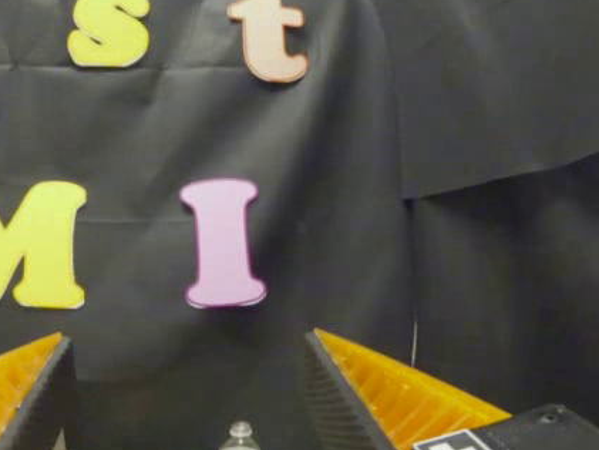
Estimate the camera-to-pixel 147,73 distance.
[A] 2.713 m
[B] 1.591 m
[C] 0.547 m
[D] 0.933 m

[D]

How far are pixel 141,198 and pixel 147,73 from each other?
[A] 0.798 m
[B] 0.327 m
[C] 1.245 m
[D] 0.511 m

[B]

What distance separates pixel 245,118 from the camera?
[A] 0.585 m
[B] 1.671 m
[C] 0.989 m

[C]

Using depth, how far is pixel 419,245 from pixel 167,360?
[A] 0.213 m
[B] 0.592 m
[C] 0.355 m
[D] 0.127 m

[B]

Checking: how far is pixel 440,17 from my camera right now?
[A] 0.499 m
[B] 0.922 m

[B]

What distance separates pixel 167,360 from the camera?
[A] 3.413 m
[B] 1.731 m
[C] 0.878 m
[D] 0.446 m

[C]

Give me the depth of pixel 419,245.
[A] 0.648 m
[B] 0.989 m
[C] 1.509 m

[B]

